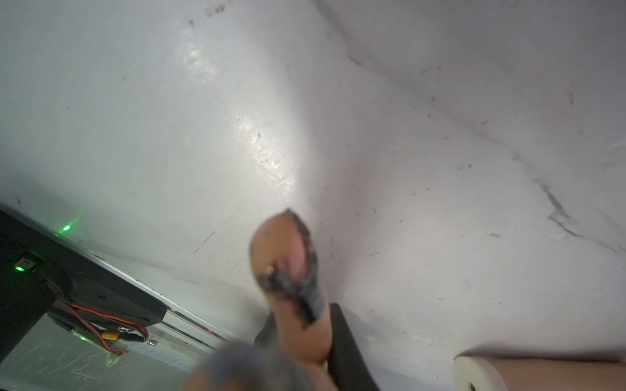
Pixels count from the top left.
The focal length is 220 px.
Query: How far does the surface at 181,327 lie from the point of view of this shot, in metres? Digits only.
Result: 0.221
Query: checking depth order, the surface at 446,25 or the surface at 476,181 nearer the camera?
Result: surface at 446,25
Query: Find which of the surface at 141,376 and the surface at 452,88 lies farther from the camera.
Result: surface at 141,376
